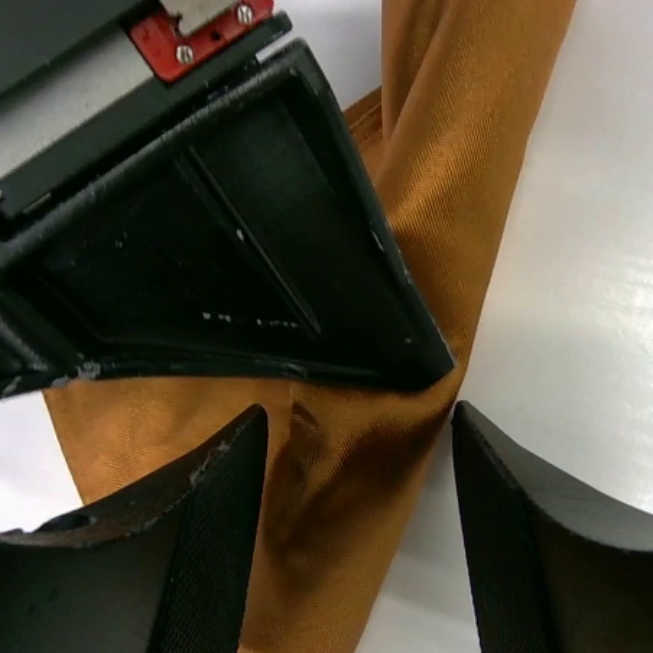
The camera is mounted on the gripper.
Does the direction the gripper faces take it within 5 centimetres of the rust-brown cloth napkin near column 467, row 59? no
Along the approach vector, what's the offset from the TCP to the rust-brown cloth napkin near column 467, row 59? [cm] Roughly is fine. 5 centimetres
